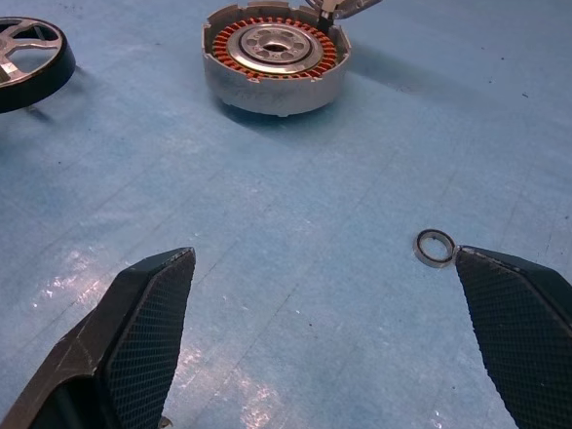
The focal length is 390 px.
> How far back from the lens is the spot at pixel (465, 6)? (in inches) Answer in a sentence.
Its depth is about 15.4 inches.
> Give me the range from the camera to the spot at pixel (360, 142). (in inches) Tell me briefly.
9.8 inches or so.
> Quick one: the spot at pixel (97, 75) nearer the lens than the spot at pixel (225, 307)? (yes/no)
No.
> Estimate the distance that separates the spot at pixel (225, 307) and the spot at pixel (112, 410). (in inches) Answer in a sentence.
It comes to 4.6 inches.
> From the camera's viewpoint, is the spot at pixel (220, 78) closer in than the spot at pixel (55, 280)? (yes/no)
No.
